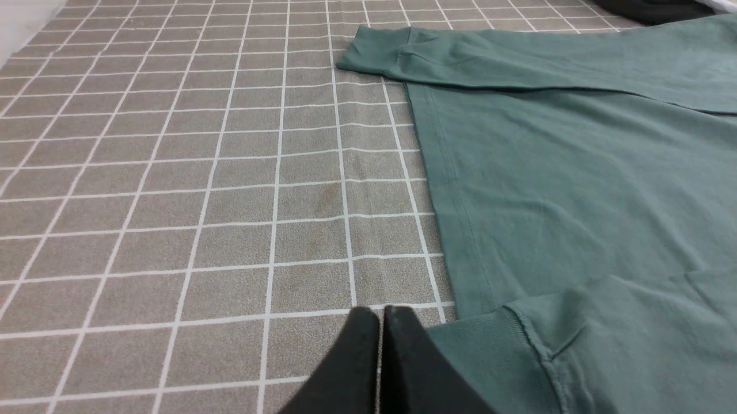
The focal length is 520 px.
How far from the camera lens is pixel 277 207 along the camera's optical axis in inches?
13.97

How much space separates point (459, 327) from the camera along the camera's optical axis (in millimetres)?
276

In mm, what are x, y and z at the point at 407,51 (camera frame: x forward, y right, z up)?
(526, 37, 164)

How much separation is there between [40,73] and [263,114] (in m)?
0.239

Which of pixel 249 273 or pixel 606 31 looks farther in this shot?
pixel 606 31

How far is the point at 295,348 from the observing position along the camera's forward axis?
268 millimetres

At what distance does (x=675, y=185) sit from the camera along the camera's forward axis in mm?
377

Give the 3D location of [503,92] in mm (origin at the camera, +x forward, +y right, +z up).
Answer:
(479, 121, 112)

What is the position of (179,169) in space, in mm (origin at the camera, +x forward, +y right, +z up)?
(389, -143, 33)

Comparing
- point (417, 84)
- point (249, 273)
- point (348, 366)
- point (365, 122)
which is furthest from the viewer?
point (417, 84)

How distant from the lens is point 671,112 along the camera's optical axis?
433mm

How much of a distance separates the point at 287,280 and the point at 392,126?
0.189 meters

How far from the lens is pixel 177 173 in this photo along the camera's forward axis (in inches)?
15.15

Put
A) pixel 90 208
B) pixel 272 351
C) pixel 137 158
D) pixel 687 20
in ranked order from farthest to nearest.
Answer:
pixel 687 20 > pixel 137 158 > pixel 90 208 > pixel 272 351

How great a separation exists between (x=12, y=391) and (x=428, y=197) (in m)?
0.260

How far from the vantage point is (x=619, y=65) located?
1.673 ft

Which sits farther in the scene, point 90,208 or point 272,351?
point 90,208

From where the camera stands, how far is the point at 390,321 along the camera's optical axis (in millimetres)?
105

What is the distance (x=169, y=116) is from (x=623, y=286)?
37.3cm

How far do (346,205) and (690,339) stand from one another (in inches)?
8.44

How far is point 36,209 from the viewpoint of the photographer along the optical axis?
352 mm

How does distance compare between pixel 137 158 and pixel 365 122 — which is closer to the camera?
pixel 137 158

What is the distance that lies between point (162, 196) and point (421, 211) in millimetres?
181
